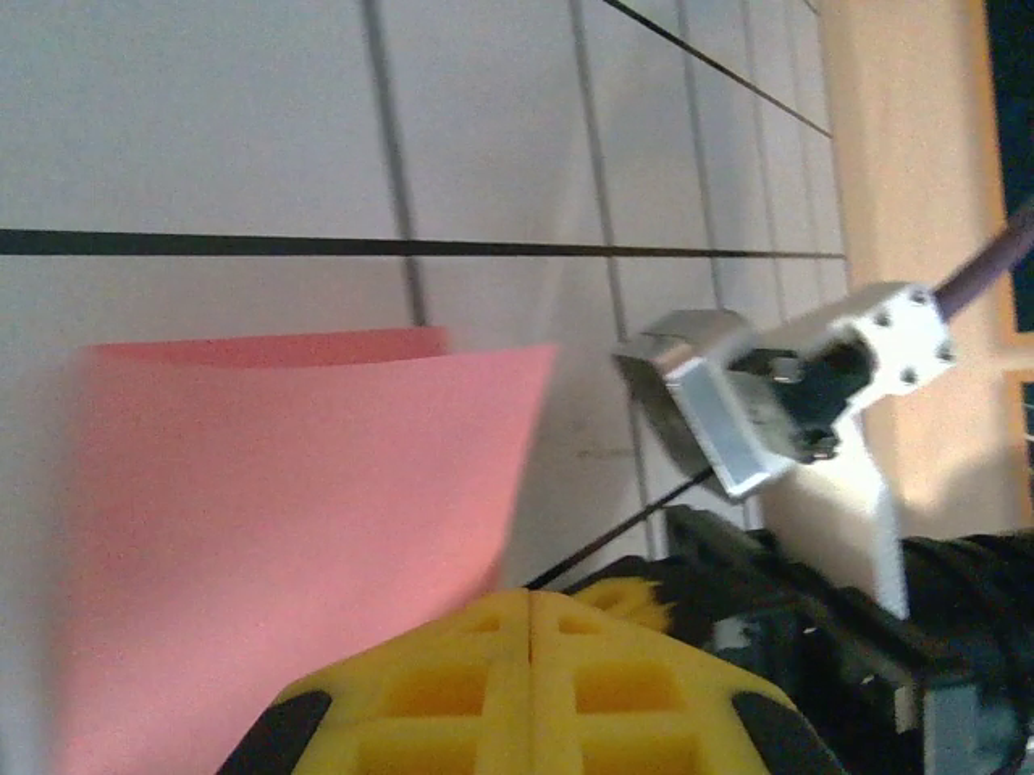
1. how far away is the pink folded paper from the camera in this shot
~12.4 cm
